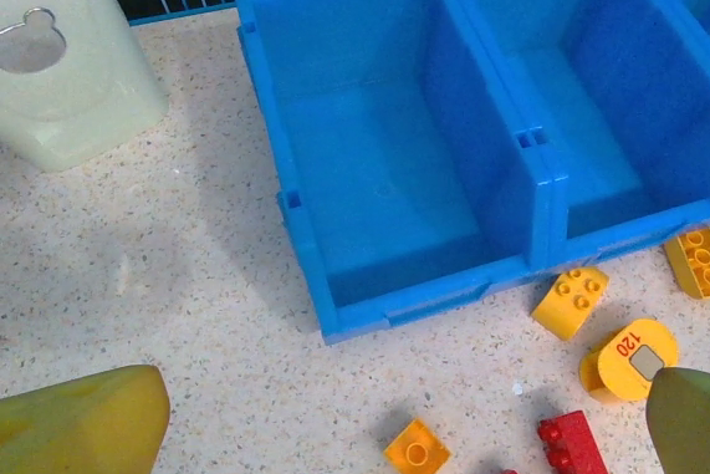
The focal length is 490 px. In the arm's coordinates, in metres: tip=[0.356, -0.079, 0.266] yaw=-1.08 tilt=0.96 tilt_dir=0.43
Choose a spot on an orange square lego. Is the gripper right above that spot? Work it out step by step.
Orange square lego: at (415, 453)
Spot straight below the gripper: (374, 445)
Error right in the picture: about 0.026 m
Error up in the picture: about -0.005 m
Picture right, in the arm's axes = (cos(yaw), sin(yaw)) = (cos(-1.08), sin(-1.08)) = (0.471, -0.882)
Picture up, in the arm's axes = (-sin(yaw), cos(yaw)) = (0.882, 0.471)
Move = error right * picture right + error up * picture up = 0.026 * (0.471, -0.882) + (-0.005) * (0.882, 0.471) = (0.008, -0.025) m
Target = tip + move = (0.356, -0.079) + (0.008, -0.025) = (0.364, -0.104) m
Distance to move = sqrt(0.008^2 + (-0.025)^2) = 0.026 m
Lined up (within 0.02 m)? 0.026 >= 0.02, so no
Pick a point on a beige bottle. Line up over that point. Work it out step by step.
Beige bottle: at (81, 91)
Spot straight below the gripper: (374, 445)
Error right in the picture: about -0.219 m
Error up in the picture: about 0.224 m
Picture right, in the arm's axes = (cos(yaw), sin(yaw)) = (cos(-1.08), sin(-1.08)) = (0.471, -0.882)
Picture up, in the arm's axes = (-sin(yaw), cos(yaw)) = (0.882, 0.471)
Move = error right * picture right + error up * picture up = -0.219 * (0.471, -0.882) + 0.224 * (0.882, 0.471) = (0.094, 0.299) m
Target = tip + move = (0.356, -0.079) + (0.094, 0.299) = (0.450, 0.220) m
Distance to move = sqrt(0.094^2 + 0.299^2) = 0.313 m
Lined up before moving (within 0.02 m)? 0.313 >= 0.02, so no
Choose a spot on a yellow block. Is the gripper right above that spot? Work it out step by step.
Yellow block: at (698, 259)
Spot straight below the gripper: (374, 445)
Error right in the picture: about 0.248 m
Error up in the picture: about 0.134 m
Picture right, in the arm's axes = (cos(yaw), sin(yaw)) = (cos(-1.08), sin(-1.08)) = (0.471, -0.882)
Picture up, in the arm's axes = (-sin(yaw), cos(yaw)) = (0.882, 0.471)
Move = error right * picture right + error up * picture up = 0.248 * (0.471, -0.882) + 0.134 * (0.882, 0.471) = (0.235, -0.156) m
Target = tip + move = (0.356, -0.079) + (0.235, -0.156) = (0.591, -0.235) m
Distance to move = sqrt(0.235^2 + (-0.156)^2) = 0.282 m
Lined up (within 0.02 m)? 0.282 >= 0.02, so no
